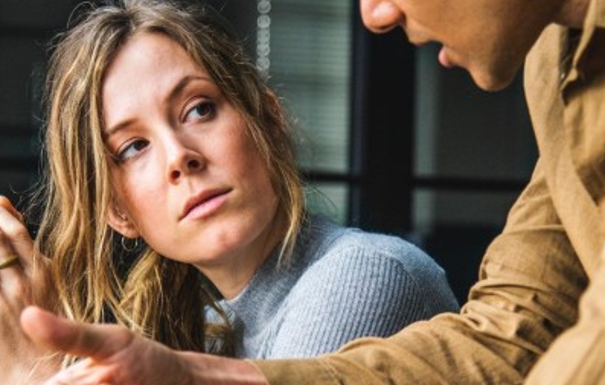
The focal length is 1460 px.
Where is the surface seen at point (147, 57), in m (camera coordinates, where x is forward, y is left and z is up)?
(1.83, 0.19, 0.17)

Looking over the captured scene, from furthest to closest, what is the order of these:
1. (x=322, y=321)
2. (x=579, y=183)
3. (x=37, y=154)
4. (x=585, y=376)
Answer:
1. (x=37, y=154)
2. (x=322, y=321)
3. (x=579, y=183)
4. (x=585, y=376)

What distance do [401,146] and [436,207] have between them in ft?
0.60

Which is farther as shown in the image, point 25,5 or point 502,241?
point 25,5

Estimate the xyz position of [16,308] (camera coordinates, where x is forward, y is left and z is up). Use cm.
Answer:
(162, 32, -13)

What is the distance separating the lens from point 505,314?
1.27 meters

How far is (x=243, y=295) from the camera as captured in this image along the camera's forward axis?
181 cm

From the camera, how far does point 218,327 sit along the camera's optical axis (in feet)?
6.13

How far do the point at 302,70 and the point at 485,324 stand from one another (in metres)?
2.50

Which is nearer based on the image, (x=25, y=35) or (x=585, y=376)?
(x=585, y=376)

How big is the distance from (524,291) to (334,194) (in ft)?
7.85

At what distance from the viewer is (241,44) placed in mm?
1975

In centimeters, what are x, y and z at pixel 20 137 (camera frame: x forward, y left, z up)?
(357, 68, 13)

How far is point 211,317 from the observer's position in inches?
75.3

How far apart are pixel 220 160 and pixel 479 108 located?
2.13 meters

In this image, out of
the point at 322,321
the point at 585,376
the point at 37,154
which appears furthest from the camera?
the point at 37,154

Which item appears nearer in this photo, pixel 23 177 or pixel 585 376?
pixel 585 376

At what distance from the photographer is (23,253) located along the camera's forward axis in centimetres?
163

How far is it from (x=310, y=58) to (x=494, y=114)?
509 mm

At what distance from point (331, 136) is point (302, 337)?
2.15m

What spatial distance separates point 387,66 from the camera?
371 cm

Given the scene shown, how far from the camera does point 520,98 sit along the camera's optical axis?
3.83 m

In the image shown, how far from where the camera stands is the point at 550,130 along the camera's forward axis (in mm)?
1279
